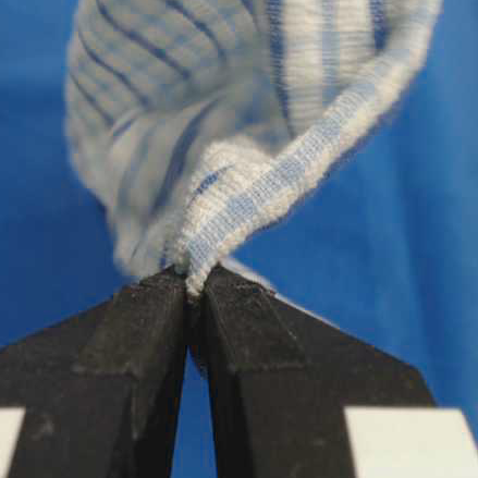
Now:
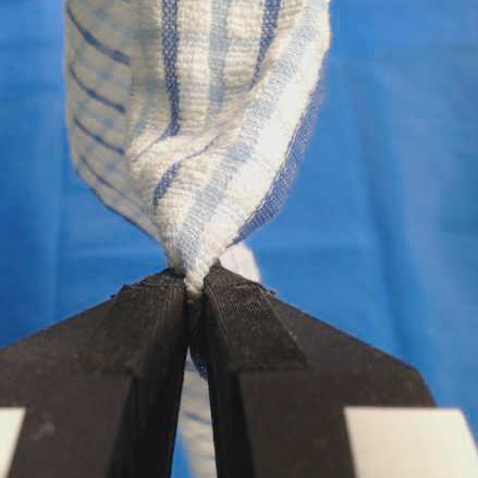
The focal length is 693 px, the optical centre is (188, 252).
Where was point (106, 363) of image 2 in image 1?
on the gripper
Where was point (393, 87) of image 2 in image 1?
out of view
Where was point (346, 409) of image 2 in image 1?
on the gripper
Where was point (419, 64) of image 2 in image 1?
out of view
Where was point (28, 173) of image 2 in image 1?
out of view
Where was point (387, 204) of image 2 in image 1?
out of view
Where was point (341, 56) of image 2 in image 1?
out of view
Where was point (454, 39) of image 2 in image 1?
out of view
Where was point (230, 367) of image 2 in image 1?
on the gripper
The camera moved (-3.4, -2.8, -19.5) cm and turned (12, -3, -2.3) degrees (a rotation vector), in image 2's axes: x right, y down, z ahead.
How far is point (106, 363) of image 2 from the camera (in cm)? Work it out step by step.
Same point in image 1: it moves with the camera, so can't triangulate
Estimated depth ≈ 9.7 cm
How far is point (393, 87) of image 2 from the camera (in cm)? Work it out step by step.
Same point in image 1: out of view, so can't triangulate
Estimated depth ≈ 67.9 cm
